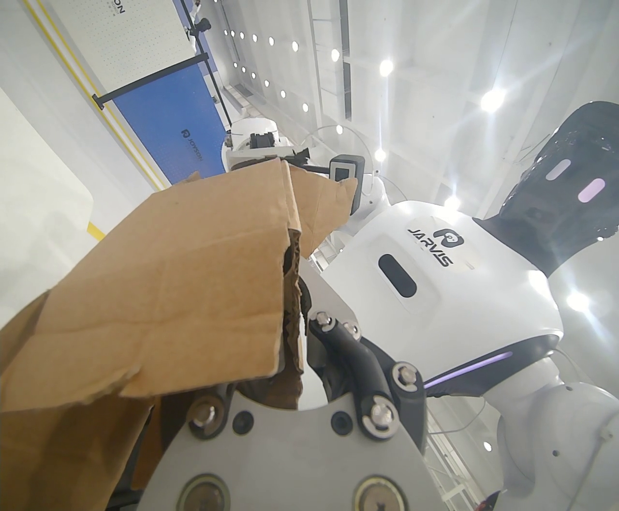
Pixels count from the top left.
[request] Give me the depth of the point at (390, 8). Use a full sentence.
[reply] From where the picture was taken, the point at (390, 8) is about 3.268m away.
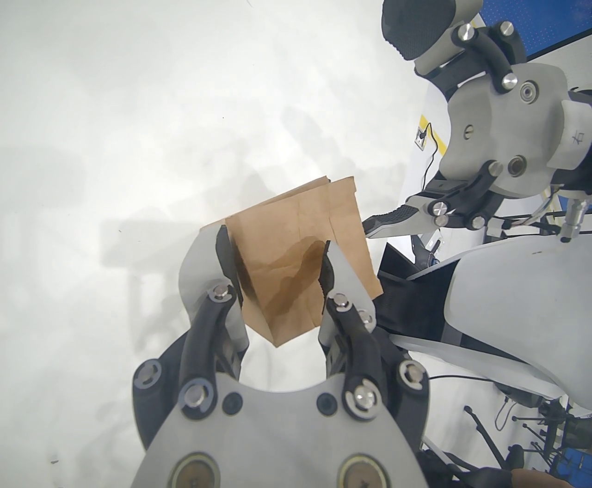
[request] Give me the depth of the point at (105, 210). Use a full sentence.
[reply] From where the picture was taken, the point at (105, 210) is about 0.150m away.
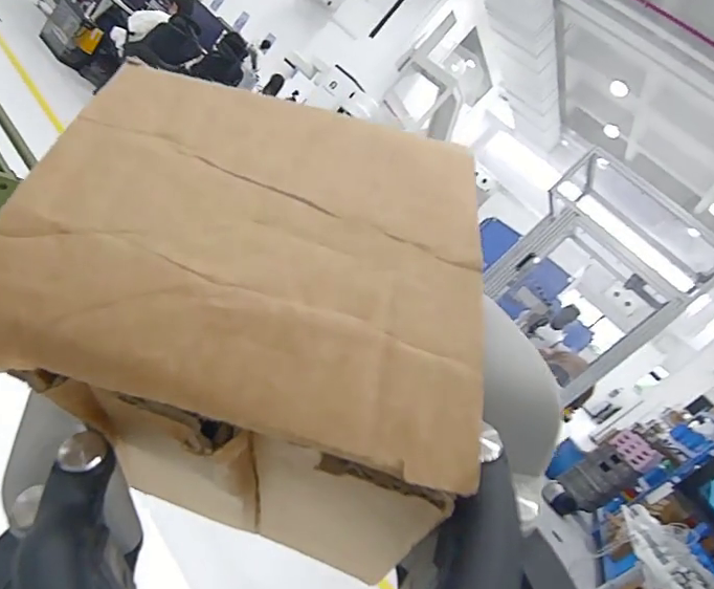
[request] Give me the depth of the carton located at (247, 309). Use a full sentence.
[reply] From where the picture was taken, the carton located at (247, 309) is about 0.076m away.
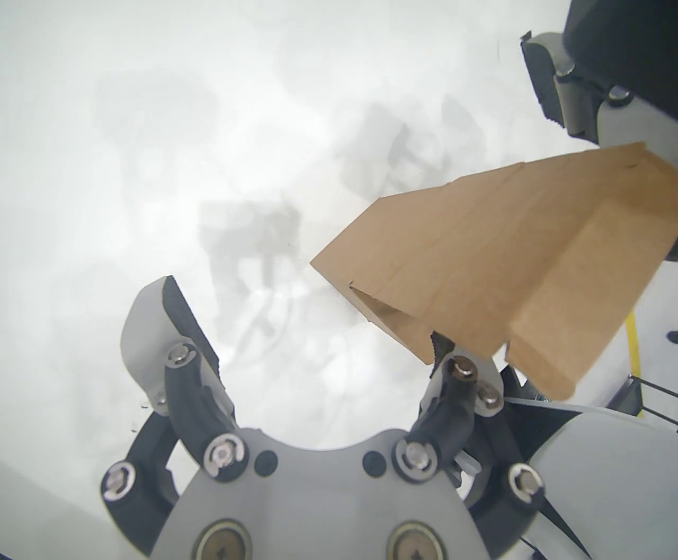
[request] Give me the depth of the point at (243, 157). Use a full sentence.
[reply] From where the picture was taken, the point at (243, 157) is about 0.171m away.
